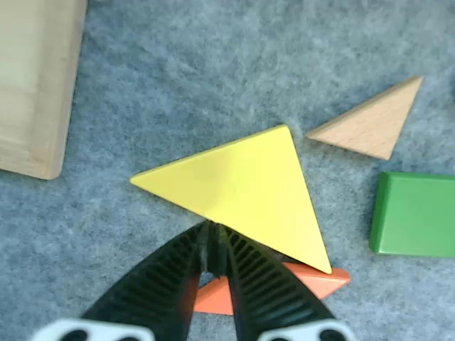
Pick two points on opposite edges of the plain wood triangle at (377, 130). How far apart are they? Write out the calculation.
Physical span ≈ 2.4 cm
Opposite edges: (362, 103), (390, 155)
Span in pixels = √((390 − 362)² + (155 − 103)²) = 59 px
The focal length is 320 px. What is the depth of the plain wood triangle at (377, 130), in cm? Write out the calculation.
Depth = focal length × physical span ÷ span in pixels = 320 × 2.4 ÷ 59 = 13.0 cm
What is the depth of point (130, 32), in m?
0.126
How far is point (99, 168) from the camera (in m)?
0.139
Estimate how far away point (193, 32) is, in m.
0.126
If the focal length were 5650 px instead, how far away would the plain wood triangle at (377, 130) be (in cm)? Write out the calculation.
Depth = focal length × physical span ÷ span in pixels = 5650 × 2.4 ÷ 59 = 229.8 cm
